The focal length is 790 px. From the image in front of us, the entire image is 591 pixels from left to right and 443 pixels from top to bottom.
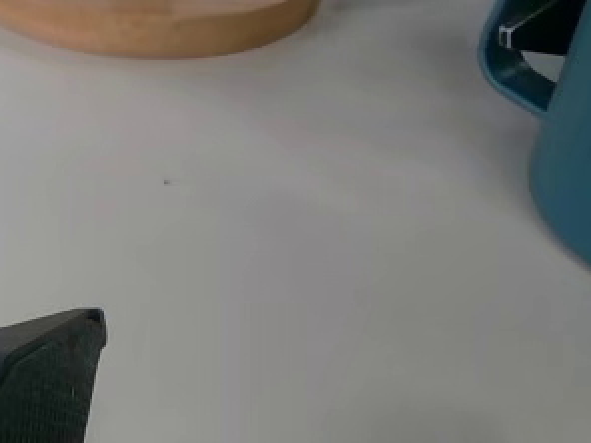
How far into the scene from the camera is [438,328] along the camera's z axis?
17.0cm

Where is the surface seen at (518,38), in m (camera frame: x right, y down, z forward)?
(0.063, -0.051, 0.226)

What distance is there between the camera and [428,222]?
19.9 cm

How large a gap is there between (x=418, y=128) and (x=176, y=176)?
74mm

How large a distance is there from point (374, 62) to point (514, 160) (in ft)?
0.196

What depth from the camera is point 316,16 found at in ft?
0.915

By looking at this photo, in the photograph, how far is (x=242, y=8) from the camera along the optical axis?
251 mm

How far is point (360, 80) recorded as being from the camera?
0.812 ft

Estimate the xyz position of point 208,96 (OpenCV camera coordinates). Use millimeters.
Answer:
(-25, -36, 231)

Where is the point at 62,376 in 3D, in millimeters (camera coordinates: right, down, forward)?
(-26, 17, 87)

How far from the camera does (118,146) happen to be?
206 millimetres

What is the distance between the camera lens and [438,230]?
197 millimetres

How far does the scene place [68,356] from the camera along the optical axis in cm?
9.0

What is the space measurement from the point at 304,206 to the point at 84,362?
0.107 metres

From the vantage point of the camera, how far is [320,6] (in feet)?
0.935

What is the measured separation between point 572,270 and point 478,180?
0.037 m

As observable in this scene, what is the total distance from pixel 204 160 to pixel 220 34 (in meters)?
0.058
